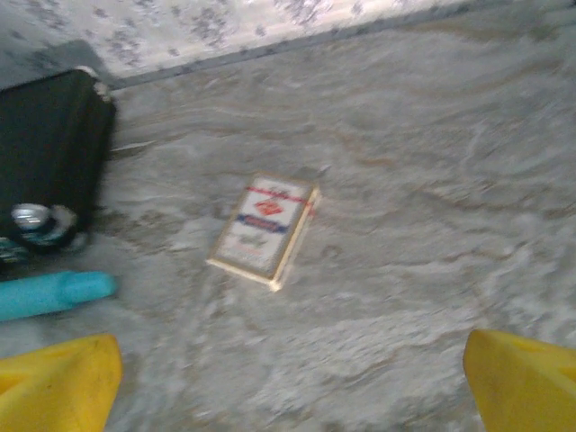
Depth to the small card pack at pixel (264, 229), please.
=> 27.7 cm
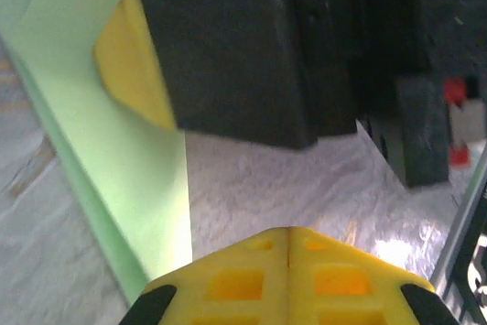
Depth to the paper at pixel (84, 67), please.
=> 11.2 cm
